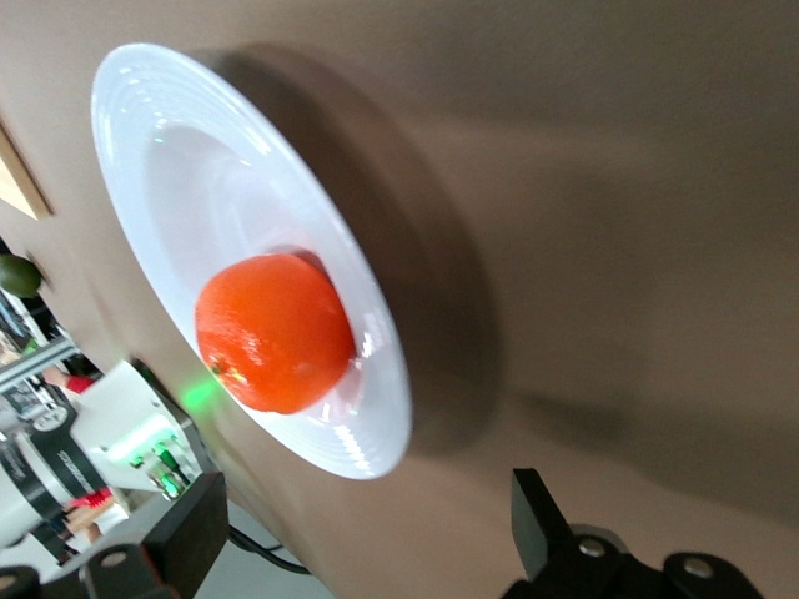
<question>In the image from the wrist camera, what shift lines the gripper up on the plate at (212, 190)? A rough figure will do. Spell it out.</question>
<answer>left: three inches, up: four inches</answer>
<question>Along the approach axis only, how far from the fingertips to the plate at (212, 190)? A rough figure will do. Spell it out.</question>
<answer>four inches</answer>
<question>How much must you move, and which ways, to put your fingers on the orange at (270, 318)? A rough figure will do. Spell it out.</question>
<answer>left: two inches, up: two inches, forward: one inch</answer>
